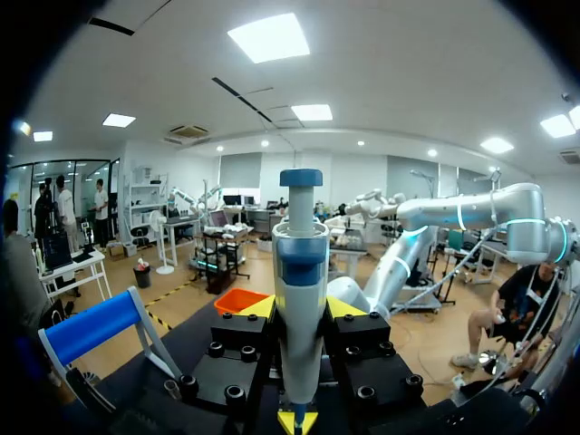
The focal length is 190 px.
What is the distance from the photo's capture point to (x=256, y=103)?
2.45 meters

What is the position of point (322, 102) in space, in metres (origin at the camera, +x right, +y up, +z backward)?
(0.334, 1.838, -2.412)

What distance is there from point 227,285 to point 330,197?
12.171 ft

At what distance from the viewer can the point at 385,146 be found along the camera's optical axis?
393.5 centimetres

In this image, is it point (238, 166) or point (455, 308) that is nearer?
point (455, 308)

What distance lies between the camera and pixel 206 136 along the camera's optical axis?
377.9 cm

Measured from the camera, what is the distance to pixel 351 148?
4.55m

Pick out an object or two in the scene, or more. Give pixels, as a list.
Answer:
- pipette [301, 273]

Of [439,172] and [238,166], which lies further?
[238,166]

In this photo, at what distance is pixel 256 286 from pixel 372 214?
173.5 centimetres

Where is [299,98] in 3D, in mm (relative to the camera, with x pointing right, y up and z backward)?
(-1, 1834, -2304)

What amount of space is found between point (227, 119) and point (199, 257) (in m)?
2.49

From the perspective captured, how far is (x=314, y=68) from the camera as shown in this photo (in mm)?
1556

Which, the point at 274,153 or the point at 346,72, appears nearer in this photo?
the point at 346,72

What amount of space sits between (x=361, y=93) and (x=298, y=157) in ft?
11.06

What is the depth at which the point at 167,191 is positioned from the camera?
4.02 m

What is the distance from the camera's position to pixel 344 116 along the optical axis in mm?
2844

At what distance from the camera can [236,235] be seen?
2103mm
